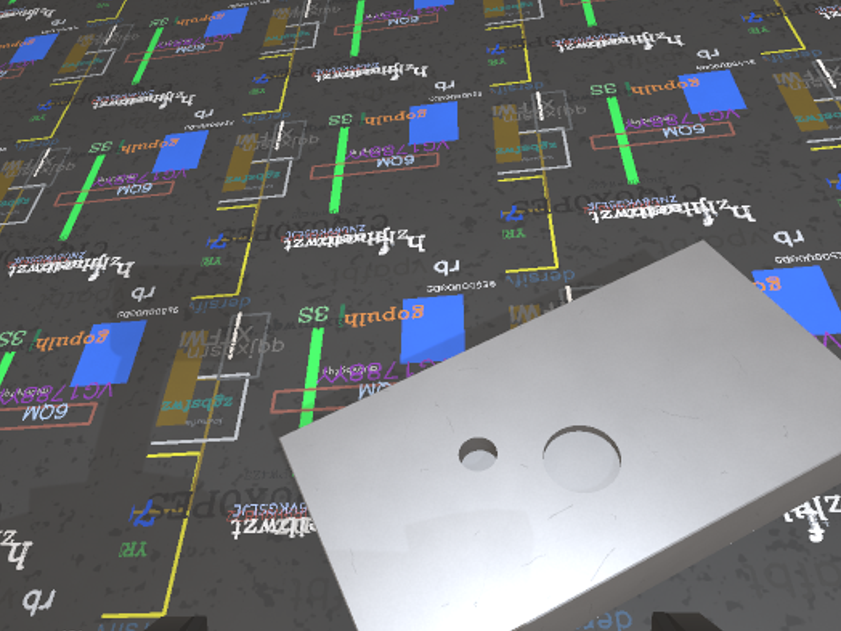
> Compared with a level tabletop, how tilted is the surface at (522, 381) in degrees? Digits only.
0
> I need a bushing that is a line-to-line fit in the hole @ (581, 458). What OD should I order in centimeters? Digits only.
2.4
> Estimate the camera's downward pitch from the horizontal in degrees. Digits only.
49
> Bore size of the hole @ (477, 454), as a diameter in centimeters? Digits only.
1.3
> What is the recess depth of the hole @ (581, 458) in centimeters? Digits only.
0.4
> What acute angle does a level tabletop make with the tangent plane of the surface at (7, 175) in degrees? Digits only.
0
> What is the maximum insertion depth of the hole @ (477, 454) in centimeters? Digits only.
0.9
